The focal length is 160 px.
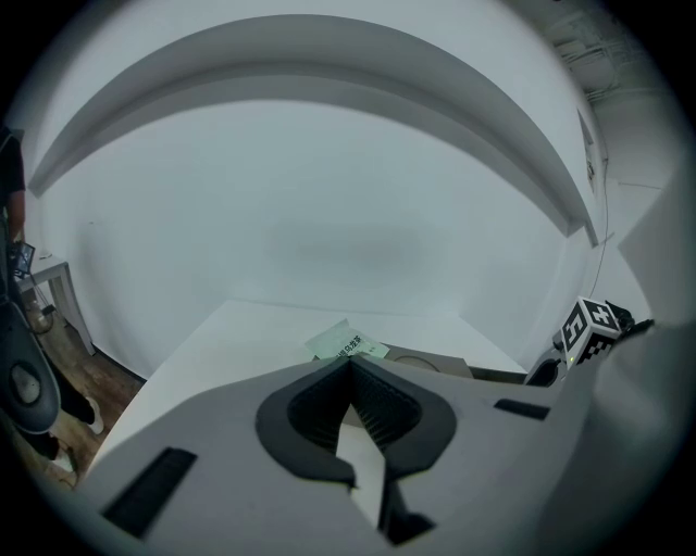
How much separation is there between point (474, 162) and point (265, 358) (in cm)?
77.4

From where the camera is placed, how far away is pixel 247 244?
0.388 meters

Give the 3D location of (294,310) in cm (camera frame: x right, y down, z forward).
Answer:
(-15.2, 9.2, 44.3)

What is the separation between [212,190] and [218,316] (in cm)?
32.6

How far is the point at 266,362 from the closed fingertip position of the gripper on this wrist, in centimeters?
23.3

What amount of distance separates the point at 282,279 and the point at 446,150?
0.608 meters

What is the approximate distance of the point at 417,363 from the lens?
0.224 metres

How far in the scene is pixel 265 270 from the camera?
41.7 centimetres

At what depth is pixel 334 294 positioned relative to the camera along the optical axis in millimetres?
465

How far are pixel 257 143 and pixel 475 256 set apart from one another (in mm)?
741

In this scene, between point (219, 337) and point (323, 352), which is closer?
point (323, 352)

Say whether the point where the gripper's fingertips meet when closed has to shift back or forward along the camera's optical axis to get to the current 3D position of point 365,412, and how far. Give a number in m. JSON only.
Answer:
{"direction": "back", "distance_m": 0.023}

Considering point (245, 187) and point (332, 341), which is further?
point (245, 187)

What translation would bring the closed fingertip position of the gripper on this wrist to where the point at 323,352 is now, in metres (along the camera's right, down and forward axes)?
(-0.042, 0.051, 0.104)

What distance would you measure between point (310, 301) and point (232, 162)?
43.2 centimetres

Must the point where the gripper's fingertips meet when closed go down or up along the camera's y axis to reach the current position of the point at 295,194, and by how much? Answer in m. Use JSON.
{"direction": "up", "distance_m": 0.255}

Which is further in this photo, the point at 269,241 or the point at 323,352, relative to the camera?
the point at 269,241

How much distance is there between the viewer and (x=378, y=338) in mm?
385

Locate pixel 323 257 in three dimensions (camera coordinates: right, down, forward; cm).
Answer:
(-6.5, -5.1, 42.6)

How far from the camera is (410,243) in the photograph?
0.444 metres

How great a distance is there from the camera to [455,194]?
41.4cm

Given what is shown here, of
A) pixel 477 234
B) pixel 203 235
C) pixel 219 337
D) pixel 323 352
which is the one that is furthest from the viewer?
pixel 477 234

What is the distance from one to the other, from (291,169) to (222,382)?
1.493 feet

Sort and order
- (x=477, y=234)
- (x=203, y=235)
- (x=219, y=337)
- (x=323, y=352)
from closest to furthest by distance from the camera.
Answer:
(x=323, y=352) < (x=219, y=337) < (x=203, y=235) < (x=477, y=234)

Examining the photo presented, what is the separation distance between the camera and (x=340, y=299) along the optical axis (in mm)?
472

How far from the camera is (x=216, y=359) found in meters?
0.225

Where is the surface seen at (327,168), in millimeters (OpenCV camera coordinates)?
(-50, -265, 357)
